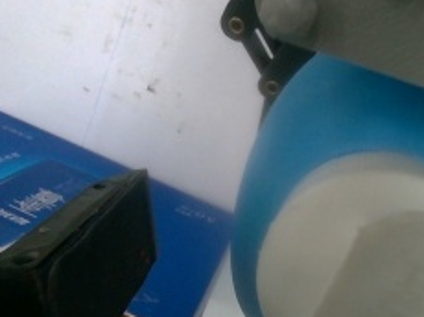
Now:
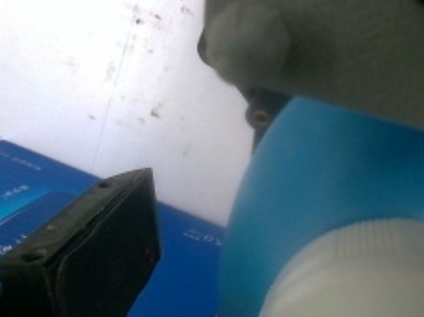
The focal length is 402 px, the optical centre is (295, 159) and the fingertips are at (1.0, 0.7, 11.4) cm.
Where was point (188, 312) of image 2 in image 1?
[182, 281]
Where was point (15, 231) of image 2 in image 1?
[8, 195]
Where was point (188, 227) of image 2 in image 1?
[180, 204]
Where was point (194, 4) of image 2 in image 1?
out of view
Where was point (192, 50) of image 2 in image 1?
[192, 27]
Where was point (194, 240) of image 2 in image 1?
[185, 216]
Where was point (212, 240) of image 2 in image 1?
[204, 217]
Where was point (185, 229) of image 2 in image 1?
[177, 205]
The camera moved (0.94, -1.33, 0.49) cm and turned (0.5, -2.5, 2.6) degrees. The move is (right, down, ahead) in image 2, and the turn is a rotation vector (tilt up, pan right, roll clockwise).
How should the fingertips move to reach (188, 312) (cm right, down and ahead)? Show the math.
Match in image 1: (182, 281)
Lens distortion: small
Corrected for the turn = (182, 281) rotated by (-0.5, 2.5, -2.6) degrees = (206, 288)
Disparity in y = 288 - 312 = -24 px
Pixels from centre = 288 - 159 = 129 px
Depth = (focal length * move down - pixels from centre * move ahead) / disparity = (402 * (-1.33) - 129 * 0.49) / (-24) = (-534.66 - 63.21) / (-24) = -597.87 / (-24) = 24.9 cm
Right of the camera = (x - centre x) * depth / focal length = (188 - 295) * 24.9 / 402 = -6.6 cm
Down from the camera = (y - centre y) * depth / focal length = (312 - 159) * 24.9 / 402 = 9.5 cm
From the fingertips = (right, down, depth) - fingertips = (-6.6, 9.5, 24.9) - (1.0, 0.7, 11.4) = (-7.6, 8.8, 13.5) cm
Between the fingers? no
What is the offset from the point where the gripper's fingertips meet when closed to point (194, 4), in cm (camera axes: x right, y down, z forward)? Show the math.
Match in image 1: out of view, so can't triangulate
Depth: about 31.9 cm
Right of the camera = (x - centre x) * depth / focal length = (194 - 295) * 31.9 / 402 = -8.0 cm
Down from the camera = (y - centre y) * depth / focal length = (4 - 159) * 31.9 / 402 = -12.3 cm
From the fingertips = (right, down, depth) - fingertips = (-8.0, -12.3, 31.9) - (1.0, 0.7, 11.4) = (-9.0, -13.0, 20.5) cm
Between the fingers? no
